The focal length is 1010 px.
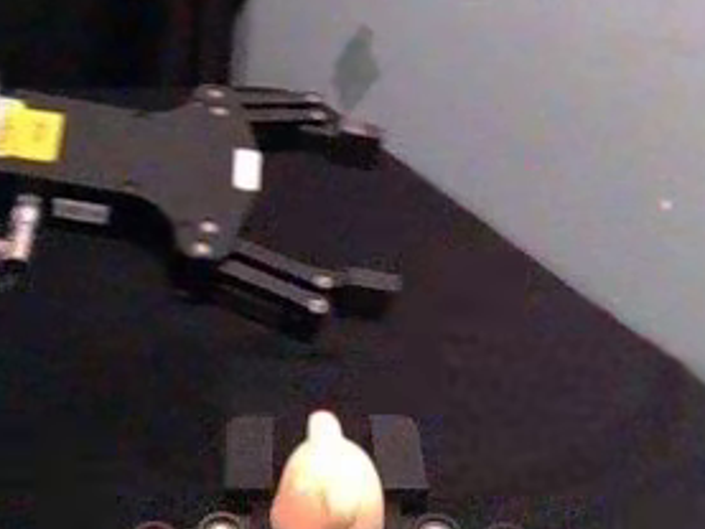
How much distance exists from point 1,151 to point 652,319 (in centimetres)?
38.9

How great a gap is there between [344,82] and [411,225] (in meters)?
0.218

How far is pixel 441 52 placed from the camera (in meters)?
0.720

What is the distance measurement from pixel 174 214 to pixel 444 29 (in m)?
0.430

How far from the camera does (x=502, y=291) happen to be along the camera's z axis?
0.604m

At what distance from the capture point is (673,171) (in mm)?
556

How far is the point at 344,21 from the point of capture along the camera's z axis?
827 millimetres

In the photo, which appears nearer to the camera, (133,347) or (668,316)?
(133,347)

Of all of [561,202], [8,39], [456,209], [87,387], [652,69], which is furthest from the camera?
[8,39]

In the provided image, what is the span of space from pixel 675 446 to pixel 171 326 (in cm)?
24.7

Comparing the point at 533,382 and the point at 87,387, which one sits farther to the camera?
the point at 533,382

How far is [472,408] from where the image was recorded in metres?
0.491

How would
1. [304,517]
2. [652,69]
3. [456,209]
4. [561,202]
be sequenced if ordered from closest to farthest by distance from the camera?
[304,517] → [652,69] → [561,202] → [456,209]

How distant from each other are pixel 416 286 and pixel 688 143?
169mm

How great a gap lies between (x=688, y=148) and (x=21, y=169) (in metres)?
0.364

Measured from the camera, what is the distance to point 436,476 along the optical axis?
0.443 meters

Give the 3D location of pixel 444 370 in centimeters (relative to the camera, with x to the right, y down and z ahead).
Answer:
(4.5, 5.1, 51.7)

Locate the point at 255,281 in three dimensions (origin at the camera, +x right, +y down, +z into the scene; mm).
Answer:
(-32, 5, 329)

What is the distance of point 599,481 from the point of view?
0.457 metres

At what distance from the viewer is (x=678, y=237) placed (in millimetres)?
560

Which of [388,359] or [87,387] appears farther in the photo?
[388,359]

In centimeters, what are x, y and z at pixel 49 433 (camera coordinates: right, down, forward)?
(-12.7, 7.0, 42.3)

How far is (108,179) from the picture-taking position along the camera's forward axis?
334 mm
